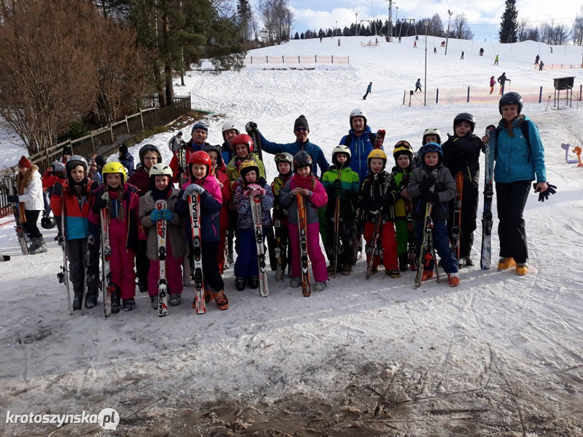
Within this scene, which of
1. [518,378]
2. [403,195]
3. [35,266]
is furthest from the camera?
[35,266]

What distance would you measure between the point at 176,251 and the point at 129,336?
1.15 meters

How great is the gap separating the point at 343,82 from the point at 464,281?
3774 cm

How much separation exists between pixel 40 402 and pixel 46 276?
402 cm

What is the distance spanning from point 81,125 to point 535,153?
22.7 m

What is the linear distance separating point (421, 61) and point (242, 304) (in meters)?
56.0

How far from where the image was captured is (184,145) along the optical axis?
24.4 feet

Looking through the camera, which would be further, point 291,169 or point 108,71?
point 108,71

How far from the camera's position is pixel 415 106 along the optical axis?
29094mm

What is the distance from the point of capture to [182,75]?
99.0 feet

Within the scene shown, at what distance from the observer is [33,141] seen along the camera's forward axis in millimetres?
19750

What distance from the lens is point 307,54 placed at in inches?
2424

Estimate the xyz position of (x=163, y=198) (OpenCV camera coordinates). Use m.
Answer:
(-1.59, -0.24, 5.49)

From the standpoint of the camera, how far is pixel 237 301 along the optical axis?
18.7 feet

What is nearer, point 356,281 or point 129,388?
point 129,388

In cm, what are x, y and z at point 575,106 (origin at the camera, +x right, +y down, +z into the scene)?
(1611, -637, 2511)

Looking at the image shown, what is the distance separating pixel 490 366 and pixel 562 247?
3.88m

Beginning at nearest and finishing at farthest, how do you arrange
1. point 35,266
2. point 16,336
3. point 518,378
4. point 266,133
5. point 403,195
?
point 518,378
point 16,336
point 403,195
point 35,266
point 266,133

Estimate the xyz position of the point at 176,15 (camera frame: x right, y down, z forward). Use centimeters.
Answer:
(-694, -1222, 2669)

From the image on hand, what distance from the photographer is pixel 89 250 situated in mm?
5660

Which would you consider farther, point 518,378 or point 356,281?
point 356,281

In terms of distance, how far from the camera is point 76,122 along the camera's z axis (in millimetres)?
22797

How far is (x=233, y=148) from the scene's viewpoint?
662cm
